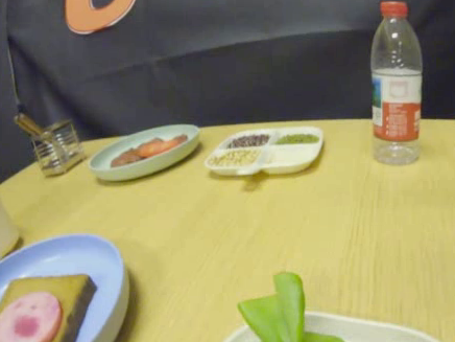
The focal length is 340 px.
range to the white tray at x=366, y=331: 16.0 centimeters
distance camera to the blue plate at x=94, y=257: 29.8 centimeters
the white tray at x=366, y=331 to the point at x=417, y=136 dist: 31.1 centimeters
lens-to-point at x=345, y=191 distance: 35.5 centimeters
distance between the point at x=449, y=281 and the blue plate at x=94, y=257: 30.7 centimeters
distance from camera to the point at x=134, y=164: 50.0 centimeters
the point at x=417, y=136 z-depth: 37.3 centimeters
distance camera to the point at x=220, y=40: 74.5 centimeters
